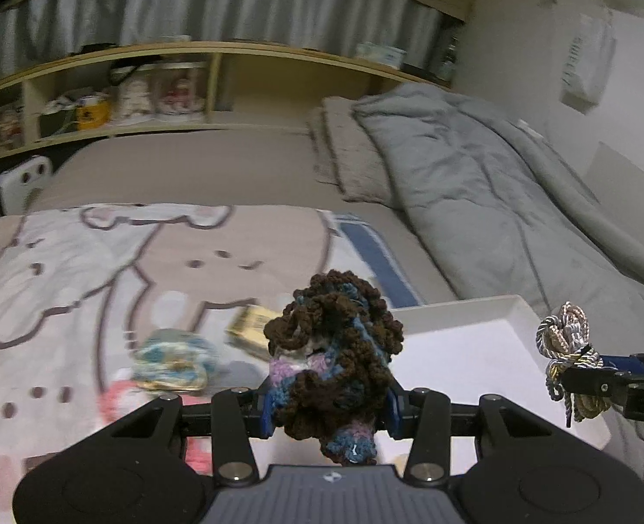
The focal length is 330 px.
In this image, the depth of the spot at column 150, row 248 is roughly 45 centimeters.
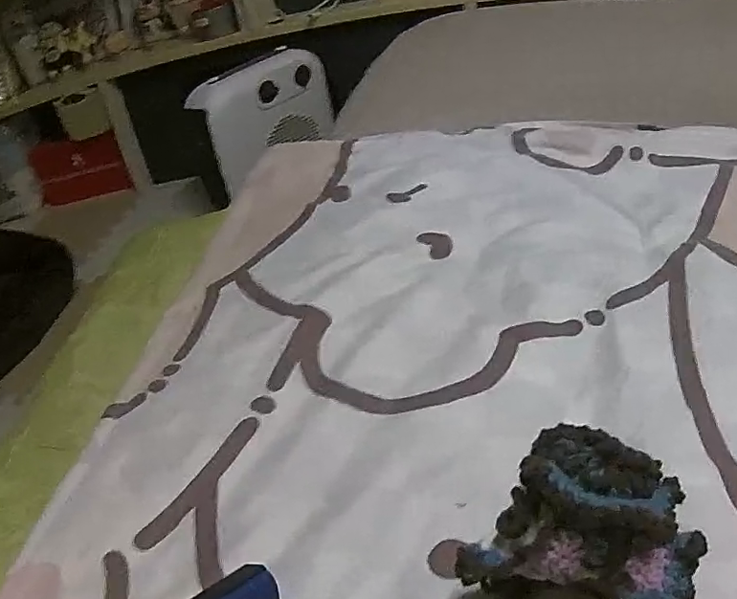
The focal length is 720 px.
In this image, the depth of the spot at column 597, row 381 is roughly 35 centimeters.
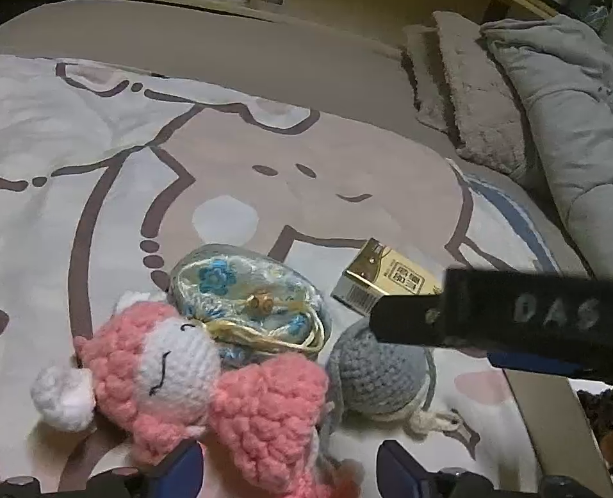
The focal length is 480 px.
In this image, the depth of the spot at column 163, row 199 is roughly 32 centimeters.
